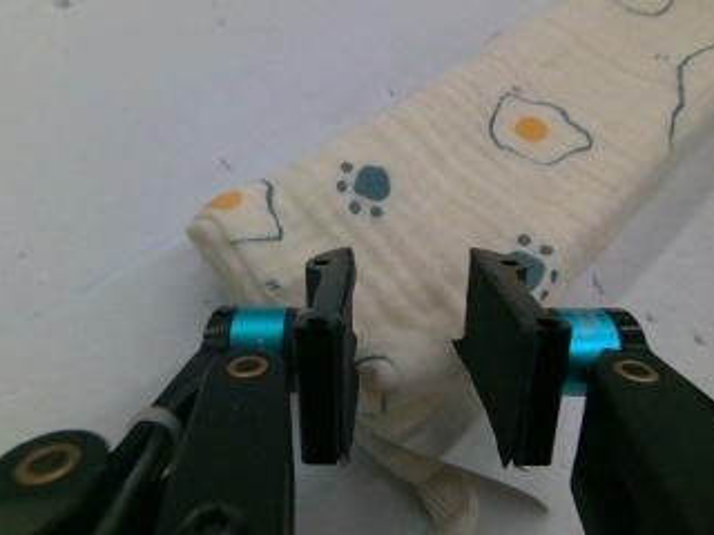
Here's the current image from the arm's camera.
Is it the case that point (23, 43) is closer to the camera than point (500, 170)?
No.
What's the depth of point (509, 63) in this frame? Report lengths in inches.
6.1 inches.
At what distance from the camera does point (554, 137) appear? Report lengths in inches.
5.3 inches.
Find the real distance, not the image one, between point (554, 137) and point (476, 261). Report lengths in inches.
2.6 inches.
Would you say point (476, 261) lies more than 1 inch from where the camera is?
Yes.
